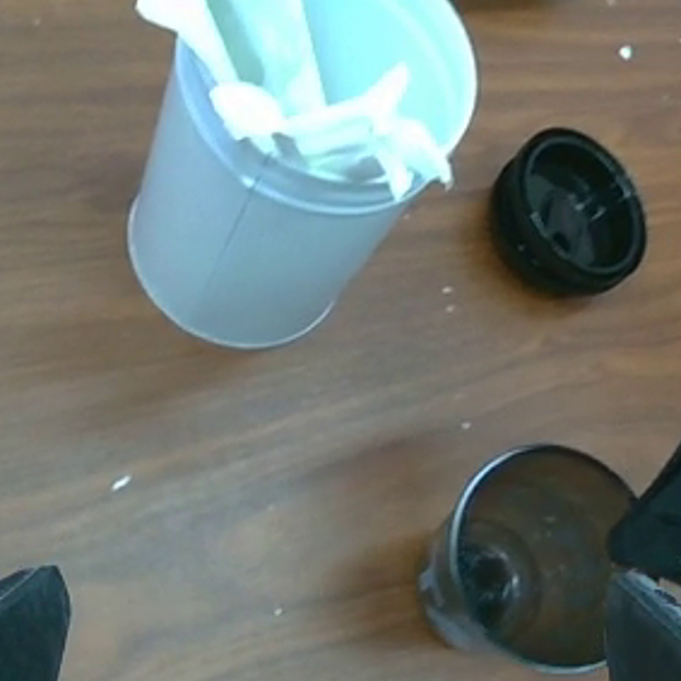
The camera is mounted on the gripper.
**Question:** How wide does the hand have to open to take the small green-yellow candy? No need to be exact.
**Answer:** can't see any small green-yellow candy

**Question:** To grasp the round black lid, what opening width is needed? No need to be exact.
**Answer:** about 89 mm

